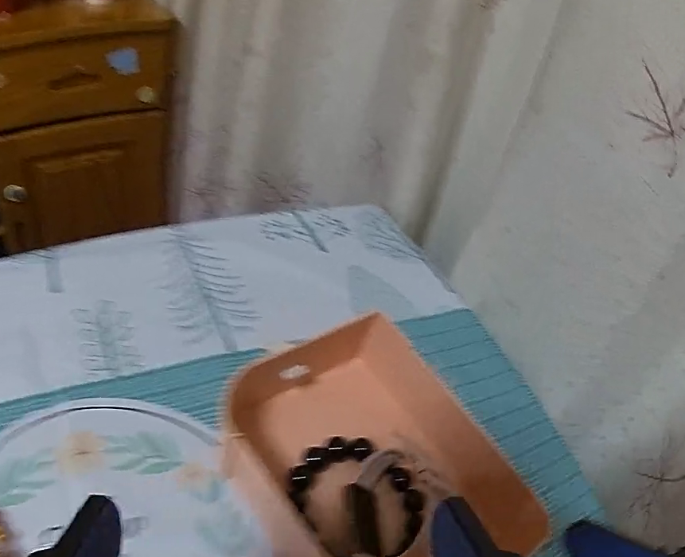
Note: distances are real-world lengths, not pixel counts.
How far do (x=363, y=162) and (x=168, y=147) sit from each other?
509mm

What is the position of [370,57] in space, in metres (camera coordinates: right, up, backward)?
(0.038, 0.251, -0.516)

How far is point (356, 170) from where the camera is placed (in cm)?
58.4

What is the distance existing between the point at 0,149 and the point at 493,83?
778mm

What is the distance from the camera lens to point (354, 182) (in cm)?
58.9

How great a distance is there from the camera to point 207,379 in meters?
0.30

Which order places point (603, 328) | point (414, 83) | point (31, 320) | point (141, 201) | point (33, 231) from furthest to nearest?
1. point (141, 201)
2. point (33, 231)
3. point (414, 83)
4. point (603, 328)
5. point (31, 320)

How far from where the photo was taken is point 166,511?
0.23 m

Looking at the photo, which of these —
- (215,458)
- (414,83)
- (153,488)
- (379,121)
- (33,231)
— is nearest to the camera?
(153,488)

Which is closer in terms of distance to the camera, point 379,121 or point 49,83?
point 379,121

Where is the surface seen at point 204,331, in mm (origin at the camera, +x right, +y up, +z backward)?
(-95, -36, -328)

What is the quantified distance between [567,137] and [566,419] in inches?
8.52

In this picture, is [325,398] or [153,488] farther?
[325,398]

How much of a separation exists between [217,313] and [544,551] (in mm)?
285

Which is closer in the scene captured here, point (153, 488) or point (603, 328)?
point (153, 488)

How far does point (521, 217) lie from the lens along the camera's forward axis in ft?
1.19

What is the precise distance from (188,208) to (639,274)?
79.7 cm

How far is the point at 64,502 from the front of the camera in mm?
212

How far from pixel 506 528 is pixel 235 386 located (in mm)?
186

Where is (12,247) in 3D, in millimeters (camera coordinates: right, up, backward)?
(-648, 93, -820)

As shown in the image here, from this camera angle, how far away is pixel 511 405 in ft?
1.17

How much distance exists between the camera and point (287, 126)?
625mm

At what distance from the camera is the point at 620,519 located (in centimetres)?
30.6
